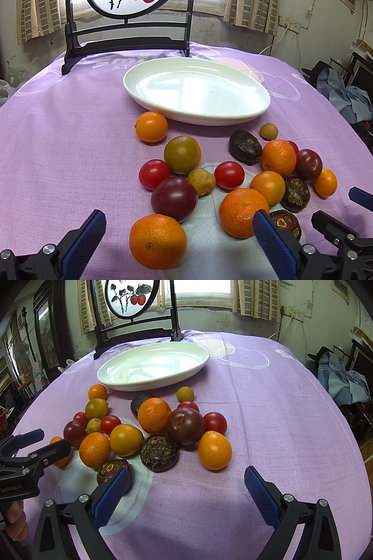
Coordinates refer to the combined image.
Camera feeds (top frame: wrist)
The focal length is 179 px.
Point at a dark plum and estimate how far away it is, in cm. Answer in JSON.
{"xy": [174, 198], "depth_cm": 13.3}
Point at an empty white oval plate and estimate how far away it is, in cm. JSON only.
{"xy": [195, 89], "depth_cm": 30.5}
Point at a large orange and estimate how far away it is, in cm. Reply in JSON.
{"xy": [157, 240], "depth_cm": 10.9}
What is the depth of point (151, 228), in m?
0.11
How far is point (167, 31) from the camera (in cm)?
87.3
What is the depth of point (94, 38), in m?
0.84
